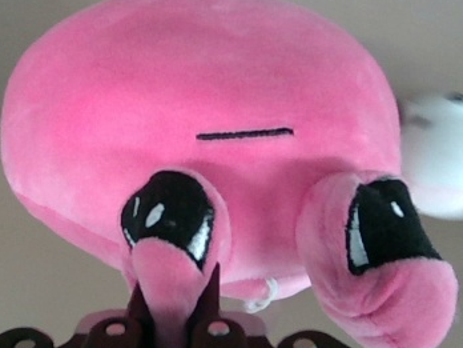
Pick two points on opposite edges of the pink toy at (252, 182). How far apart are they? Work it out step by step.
Real size ≈ 13.6 cm
Edge pixels: (73, 243), (399, 132)
Size in pixels = sqrt((399 - 73)^2 + (243 - 132)^2) = 344 px
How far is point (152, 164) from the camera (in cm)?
18.1
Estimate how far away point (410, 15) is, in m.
0.56
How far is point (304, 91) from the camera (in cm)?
19.3
